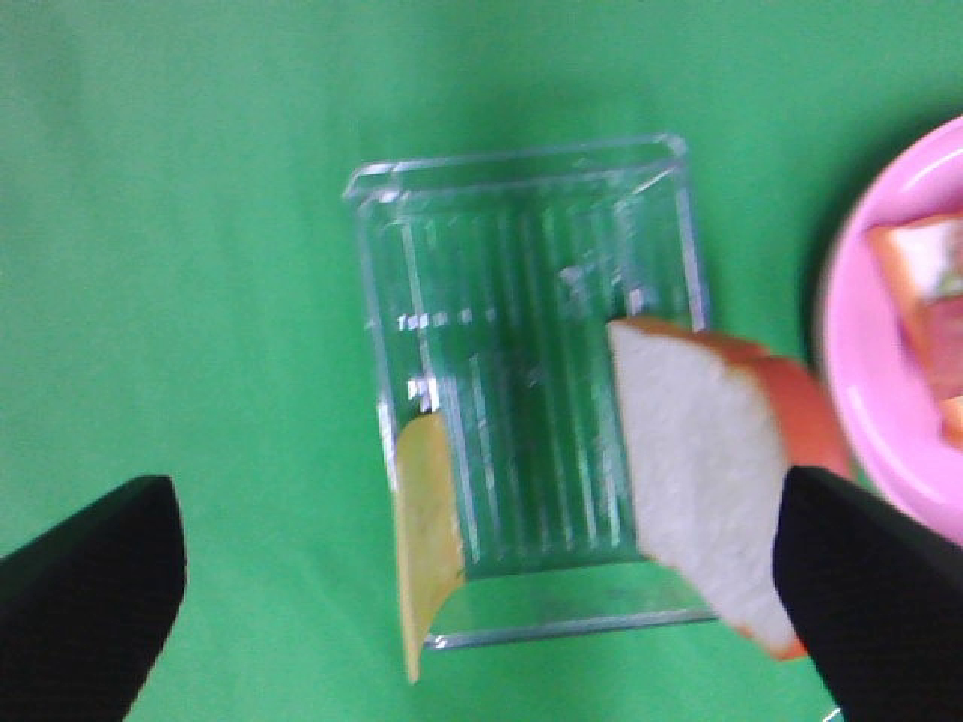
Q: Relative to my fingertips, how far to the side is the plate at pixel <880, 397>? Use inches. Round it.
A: Close to 7 inches to the right.
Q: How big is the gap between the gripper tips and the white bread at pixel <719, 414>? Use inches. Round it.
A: It measures 6 inches.
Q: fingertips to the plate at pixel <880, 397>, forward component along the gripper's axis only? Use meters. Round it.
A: Roughly 0.20 meters ahead of the tips.
